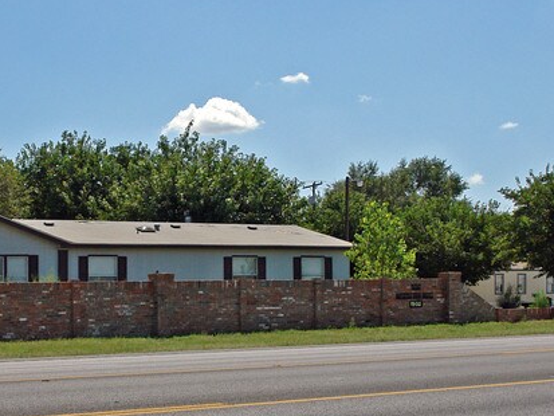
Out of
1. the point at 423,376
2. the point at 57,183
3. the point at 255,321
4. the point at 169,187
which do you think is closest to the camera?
the point at 423,376

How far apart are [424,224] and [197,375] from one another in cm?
4372

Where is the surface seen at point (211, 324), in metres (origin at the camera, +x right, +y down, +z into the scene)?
(-2.13, 3.75, 29.62)

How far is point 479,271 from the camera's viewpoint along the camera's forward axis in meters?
57.1

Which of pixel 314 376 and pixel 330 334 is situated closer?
pixel 314 376

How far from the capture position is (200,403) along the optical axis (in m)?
12.1

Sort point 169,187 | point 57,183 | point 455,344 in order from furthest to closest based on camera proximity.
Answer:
point 57,183
point 169,187
point 455,344

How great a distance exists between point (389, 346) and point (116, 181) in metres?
42.8

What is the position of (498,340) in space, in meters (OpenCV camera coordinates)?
(6.53, 3.93, 27.55)

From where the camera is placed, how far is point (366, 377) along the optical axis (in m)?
15.5

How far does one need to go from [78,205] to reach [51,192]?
248 cm

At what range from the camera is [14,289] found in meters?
26.7

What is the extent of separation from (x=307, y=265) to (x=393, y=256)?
390 centimetres

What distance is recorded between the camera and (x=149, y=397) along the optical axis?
41.9 ft

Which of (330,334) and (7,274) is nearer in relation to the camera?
(330,334)

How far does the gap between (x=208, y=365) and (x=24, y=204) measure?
4899 centimetres

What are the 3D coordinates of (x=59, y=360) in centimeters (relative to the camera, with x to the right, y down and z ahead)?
(-507, 356, 2124)

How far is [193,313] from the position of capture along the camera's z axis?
96.6 feet

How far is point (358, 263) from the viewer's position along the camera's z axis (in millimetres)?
43269

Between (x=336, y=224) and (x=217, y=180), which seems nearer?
(x=217, y=180)

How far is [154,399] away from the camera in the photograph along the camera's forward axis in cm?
1260

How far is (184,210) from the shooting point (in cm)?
5396

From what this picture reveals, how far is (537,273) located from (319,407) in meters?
50.7
